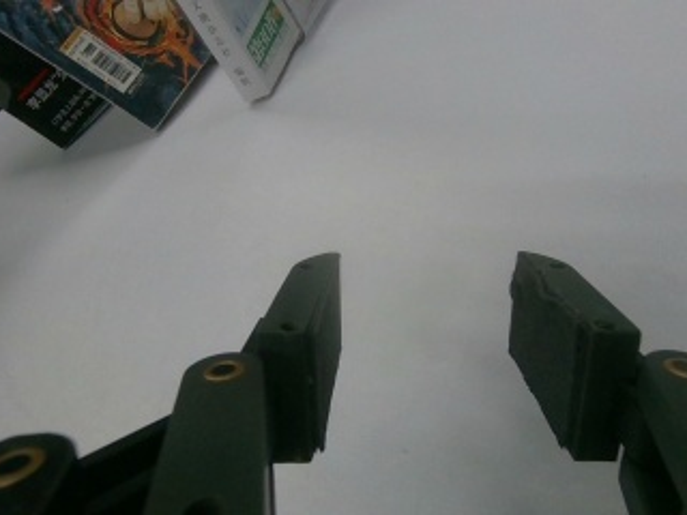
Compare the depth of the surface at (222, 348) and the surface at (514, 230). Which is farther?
surface at (222, 348)
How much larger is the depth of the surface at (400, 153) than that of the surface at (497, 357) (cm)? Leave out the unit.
6.7
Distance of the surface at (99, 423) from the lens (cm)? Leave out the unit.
19.4
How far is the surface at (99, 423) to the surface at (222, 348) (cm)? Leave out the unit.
5.9
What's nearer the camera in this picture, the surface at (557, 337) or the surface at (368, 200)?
surface at (557, 337)
